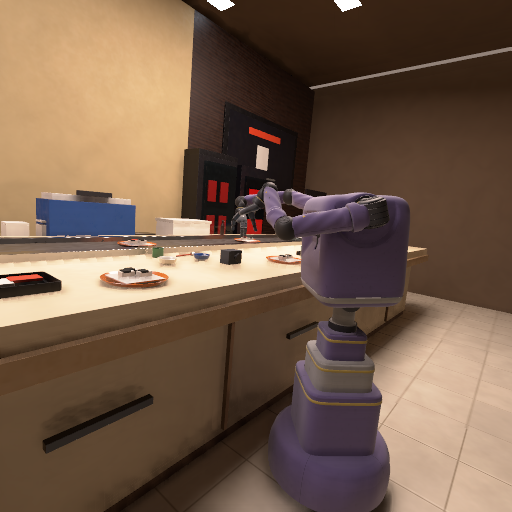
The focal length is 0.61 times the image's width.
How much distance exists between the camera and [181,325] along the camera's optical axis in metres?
1.149

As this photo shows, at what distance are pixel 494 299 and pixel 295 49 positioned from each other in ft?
16.128

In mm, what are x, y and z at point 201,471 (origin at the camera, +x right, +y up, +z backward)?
(-254, -1005, -1488)

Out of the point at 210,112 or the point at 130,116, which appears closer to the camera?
the point at 130,116

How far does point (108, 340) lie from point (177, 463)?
882mm

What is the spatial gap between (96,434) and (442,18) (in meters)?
5.282

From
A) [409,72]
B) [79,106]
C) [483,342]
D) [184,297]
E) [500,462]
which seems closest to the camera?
[184,297]

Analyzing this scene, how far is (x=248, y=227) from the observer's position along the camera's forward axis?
484.8cm

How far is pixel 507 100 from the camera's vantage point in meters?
4.676

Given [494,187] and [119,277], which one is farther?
[494,187]

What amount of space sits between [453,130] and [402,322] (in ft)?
11.028

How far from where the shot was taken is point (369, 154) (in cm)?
599.2

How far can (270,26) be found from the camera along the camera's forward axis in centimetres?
434.8

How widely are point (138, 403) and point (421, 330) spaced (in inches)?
136.75

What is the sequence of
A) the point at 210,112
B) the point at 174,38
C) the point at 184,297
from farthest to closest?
1. the point at 210,112
2. the point at 174,38
3. the point at 184,297

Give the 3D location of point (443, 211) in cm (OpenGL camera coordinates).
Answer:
(310.1, 73.6, -527.8)

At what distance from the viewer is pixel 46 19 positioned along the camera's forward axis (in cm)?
282.9

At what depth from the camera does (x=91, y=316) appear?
3.030 ft

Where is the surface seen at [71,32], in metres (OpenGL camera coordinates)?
(-1.728, 2.093, -2.988)

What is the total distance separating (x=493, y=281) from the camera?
4.907 m

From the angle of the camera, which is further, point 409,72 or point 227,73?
point 409,72

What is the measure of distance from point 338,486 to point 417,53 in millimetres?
5607

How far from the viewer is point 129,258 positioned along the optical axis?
1.767 m
